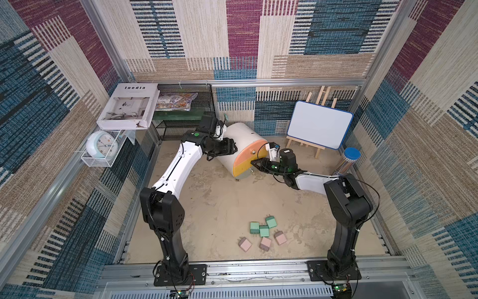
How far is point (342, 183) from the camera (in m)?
0.577
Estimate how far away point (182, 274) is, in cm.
66.2
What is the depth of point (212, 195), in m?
0.985
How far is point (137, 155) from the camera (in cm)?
104.0
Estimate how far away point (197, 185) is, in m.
1.015
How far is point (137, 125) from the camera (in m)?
0.733
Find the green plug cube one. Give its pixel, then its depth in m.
(270, 221), 0.872 m
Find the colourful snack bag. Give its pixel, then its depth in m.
(165, 101), 0.857 m
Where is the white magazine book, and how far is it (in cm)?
(131, 106), 76.4 cm
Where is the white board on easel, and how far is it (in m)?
(323, 126), 0.994 m
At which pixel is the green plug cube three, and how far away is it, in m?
(264, 229), 0.846 m
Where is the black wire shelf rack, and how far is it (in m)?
(168, 125), 1.169 m
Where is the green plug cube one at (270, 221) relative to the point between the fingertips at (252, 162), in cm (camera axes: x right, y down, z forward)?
7.9, 27.0, -6.5
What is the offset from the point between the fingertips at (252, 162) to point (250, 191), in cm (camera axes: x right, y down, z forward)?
-0.7, 15.7, 5.3
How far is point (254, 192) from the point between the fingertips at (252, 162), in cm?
17.2
